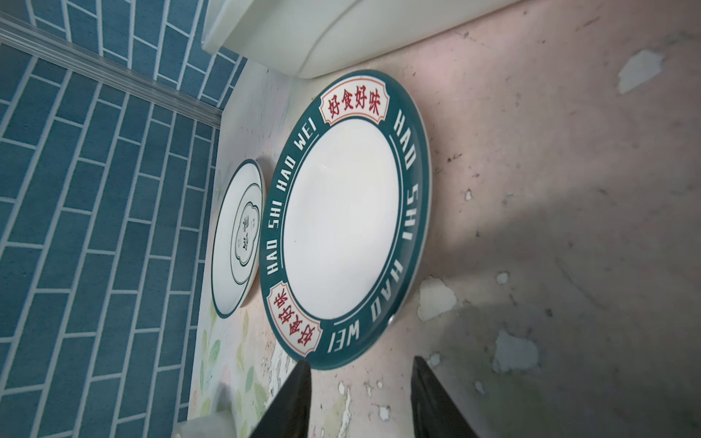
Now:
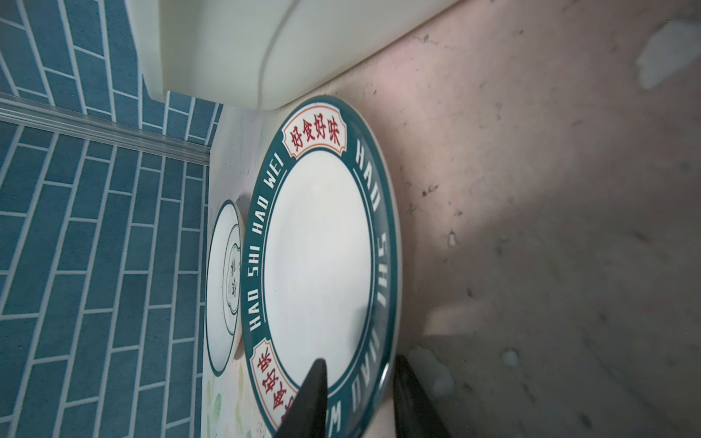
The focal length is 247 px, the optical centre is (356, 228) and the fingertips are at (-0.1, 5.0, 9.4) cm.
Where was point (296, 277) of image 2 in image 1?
[319, 228]
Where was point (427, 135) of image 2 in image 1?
[457, 113]
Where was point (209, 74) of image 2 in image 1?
[266, 37]
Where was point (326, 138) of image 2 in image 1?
[365, 108]
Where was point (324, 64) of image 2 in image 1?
[373, 43]
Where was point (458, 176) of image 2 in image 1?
[479, 147]
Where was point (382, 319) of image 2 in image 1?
[407, 250]
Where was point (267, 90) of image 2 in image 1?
[315, 58]
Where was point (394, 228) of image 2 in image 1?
[428, 180]
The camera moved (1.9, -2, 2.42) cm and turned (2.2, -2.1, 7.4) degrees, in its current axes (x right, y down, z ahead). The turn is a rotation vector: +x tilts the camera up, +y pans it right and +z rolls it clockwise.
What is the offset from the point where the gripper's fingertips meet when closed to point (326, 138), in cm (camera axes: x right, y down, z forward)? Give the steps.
Same point in image 1: (365, 108)
Lens distortion: small
Corrected for the turn = (365, 108) rotated by (-2.2, 2.1, -7.4) degrees = (359, 119)
Disparity in x = 359 - 326 = 33 px
Pixels from centre = 359 - 356 = 3 px
Depth = (focal length × move right - pixels from centre × move ahead) / disparity = (247 × 1.9 - 3 × 2.42) / 33 = (469.3 - 7.26) / 33 = 462.04 / 33 = 14.0 cm
Right of the camera ≈ -1.7 cm
Down from the camera ≈ -4.8 cm
From the fingertips = (right, down, depth) - fingertips = (-1.7, -4.8, 14.0) - (-0.1, 5.0, 9.4) = (-1.6, -9.8, 4.6) cm
Between the fingers? no
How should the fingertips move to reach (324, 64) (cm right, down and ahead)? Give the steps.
Same point in image 1: (373, 43)
Lens distortion: small
Corrected for the turn = (373, 43) rotated by (-2.2, 2.1, -7.4) degrees = (359, 56)
Disparity in x = 359 - 324 = 35 px
Pixels from centre = 359 - 356 = 3 px
Depth = (focal length × move right - pixels from centre × move ahead) / disparity = (247 × 1.9 - 3 × 2.42) / 35 = (469.3 - 7.26) / 35 = 462.04 / 35 = 13.2 cm
Right of the camera ≈ -1.7 cm
Down from the camera ≈ -8.3 cm
From the fingertips = (right, down, depth) - fingertips = (-1.7, -8.3, 13.2) - (-0.1, 5.0, 9.4) = (-1.6, -13.3, 3.8) cm
Between the fingers? no
